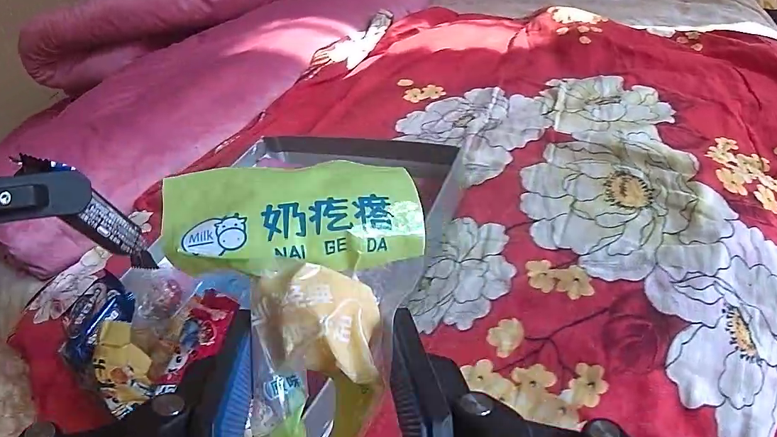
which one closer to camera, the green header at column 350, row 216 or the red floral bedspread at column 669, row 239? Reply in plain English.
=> The green header, by the look of it.
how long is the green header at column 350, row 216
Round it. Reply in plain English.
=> Roughly 3in at its longest.
